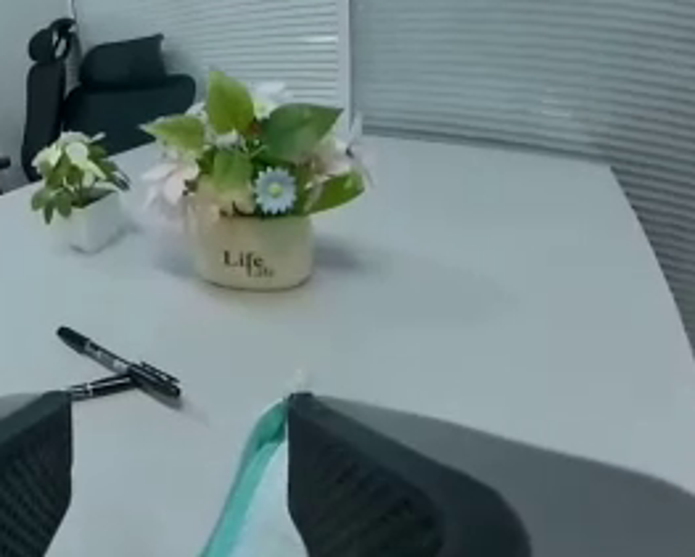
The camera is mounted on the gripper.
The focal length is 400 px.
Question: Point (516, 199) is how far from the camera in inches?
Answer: 25.1 in.

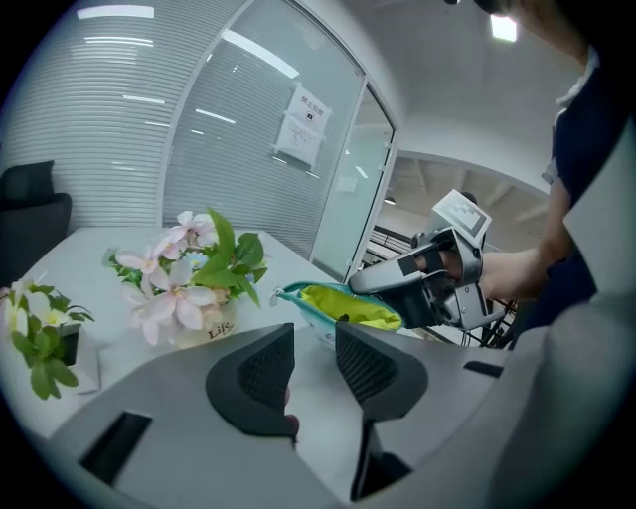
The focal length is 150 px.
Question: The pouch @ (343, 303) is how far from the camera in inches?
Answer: 6.8 in.

